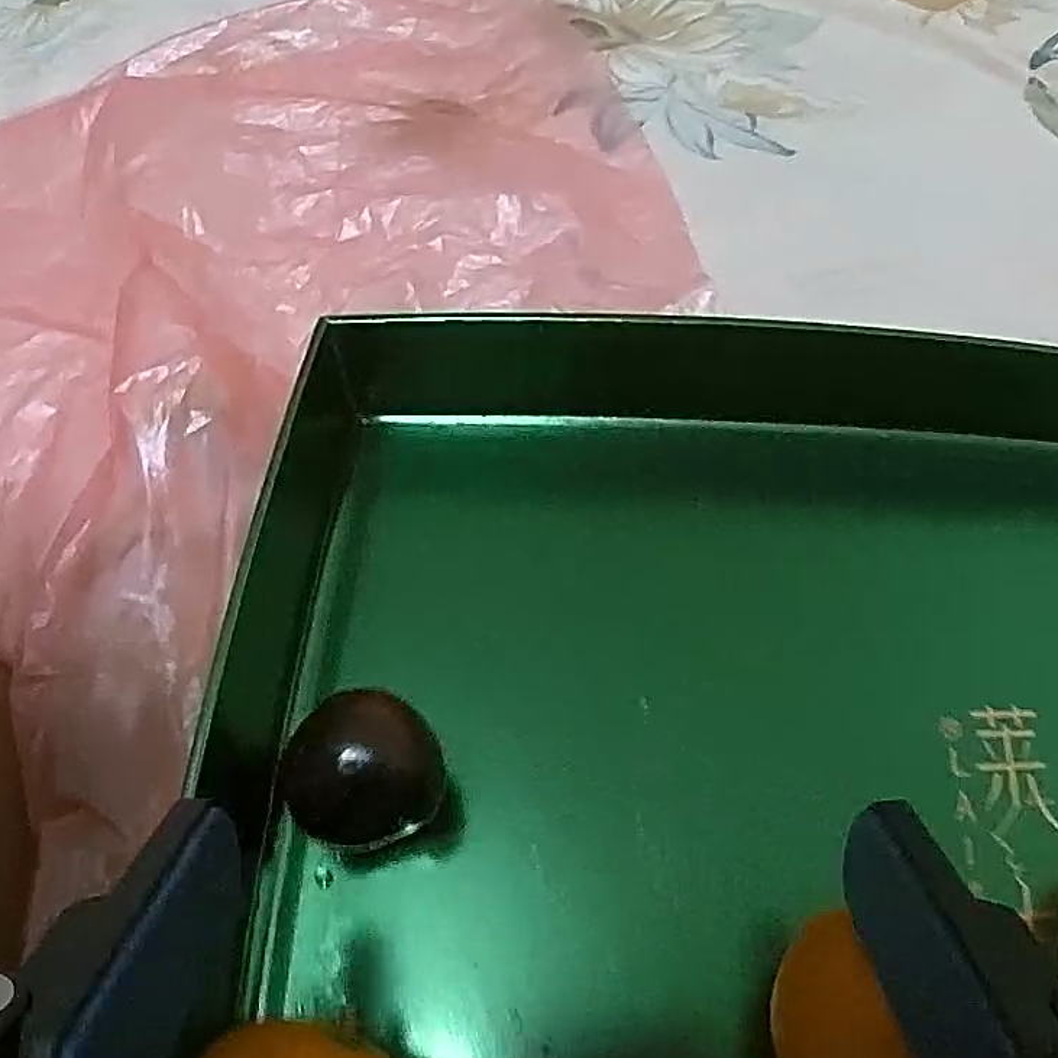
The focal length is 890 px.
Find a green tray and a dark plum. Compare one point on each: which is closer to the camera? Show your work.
Green tray: at (818, 350), depth ≈ 18.4 cm
Dark plum: at (364, 785), depth ≈ 14.2 cm
Compare the depths: 14.2 < 18.4
Answer: dark plum
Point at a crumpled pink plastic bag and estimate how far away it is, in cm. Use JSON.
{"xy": [183, 291], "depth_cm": 21.2}
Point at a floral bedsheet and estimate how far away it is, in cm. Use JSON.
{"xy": [963, 29], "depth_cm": 31.6}
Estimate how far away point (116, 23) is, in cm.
38.7
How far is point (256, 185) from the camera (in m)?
0.24
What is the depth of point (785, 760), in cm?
16.0
